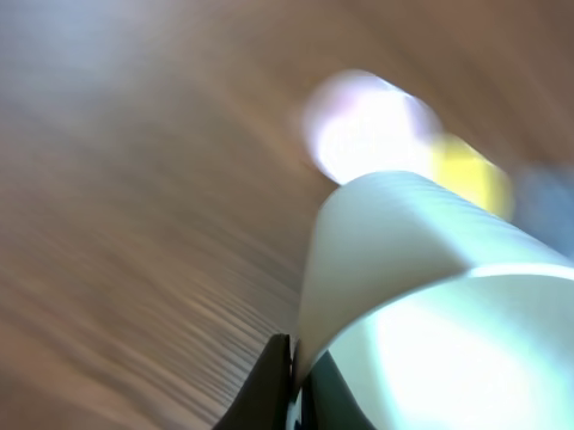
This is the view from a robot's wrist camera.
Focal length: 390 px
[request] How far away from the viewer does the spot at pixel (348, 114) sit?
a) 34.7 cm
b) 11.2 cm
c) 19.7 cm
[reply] a) 34.7 cm
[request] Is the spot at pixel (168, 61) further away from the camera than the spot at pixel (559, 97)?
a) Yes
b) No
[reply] b) No
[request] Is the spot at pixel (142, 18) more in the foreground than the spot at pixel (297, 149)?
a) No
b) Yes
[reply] b) Yes
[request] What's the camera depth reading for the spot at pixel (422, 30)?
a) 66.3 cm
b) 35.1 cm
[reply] b) 35.1 cm
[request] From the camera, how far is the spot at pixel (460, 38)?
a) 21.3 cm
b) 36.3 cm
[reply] b) 36.3 cm
